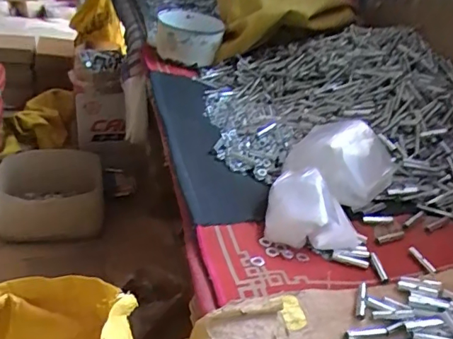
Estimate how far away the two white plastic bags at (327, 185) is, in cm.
64.8
